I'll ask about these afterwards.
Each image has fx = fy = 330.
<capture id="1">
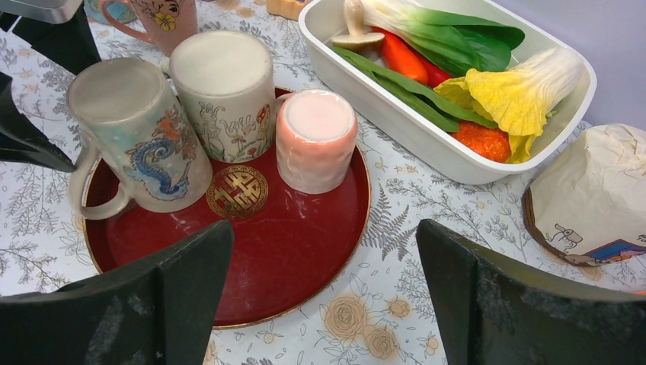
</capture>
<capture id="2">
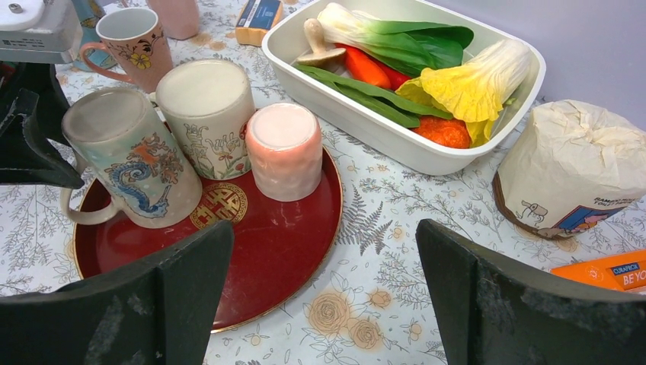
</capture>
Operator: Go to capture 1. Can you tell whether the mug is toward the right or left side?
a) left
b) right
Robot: a)
